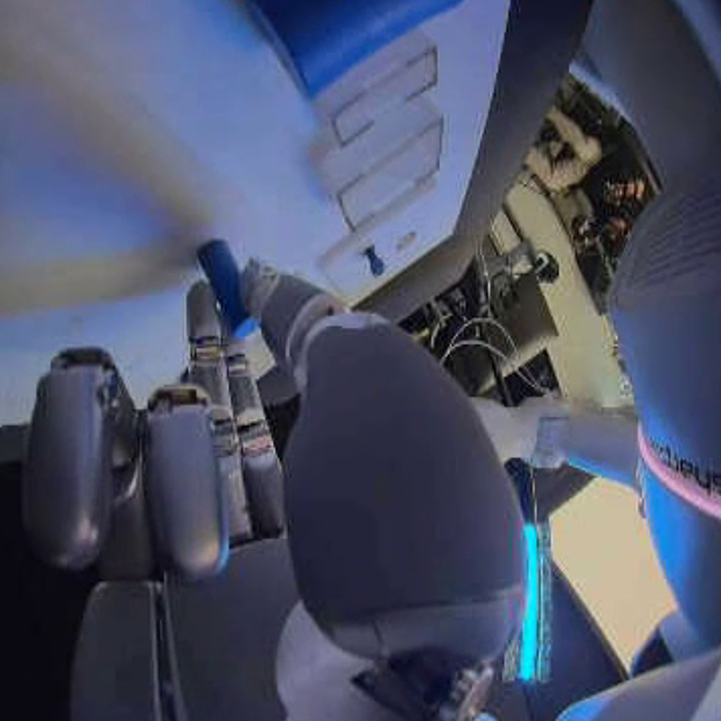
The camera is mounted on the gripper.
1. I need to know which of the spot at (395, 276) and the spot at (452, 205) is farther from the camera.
I think the spot at (395, 276).
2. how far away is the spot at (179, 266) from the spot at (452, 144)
That's roughly 20.2 centimeters.
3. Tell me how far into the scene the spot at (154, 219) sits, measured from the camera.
About 9.1 centimeters from the camera.
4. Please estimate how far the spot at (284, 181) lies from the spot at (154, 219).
roughly 6.6 centimeters
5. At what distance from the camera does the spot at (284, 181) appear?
The spot at (284, 181) sits about 12.6 centimeters away.
